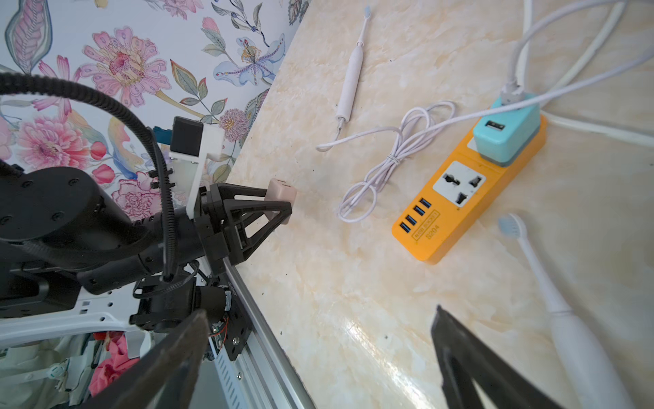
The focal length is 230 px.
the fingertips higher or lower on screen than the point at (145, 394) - Higher.
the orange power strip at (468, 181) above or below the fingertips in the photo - Above.
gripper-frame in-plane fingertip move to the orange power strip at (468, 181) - Right 14 centimetres and up 0 centimetres.
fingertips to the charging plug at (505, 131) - Right 14 centimetres, up 5 centimetres and forward 11 centimetres.
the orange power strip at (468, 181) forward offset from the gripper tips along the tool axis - 14 centimetres.
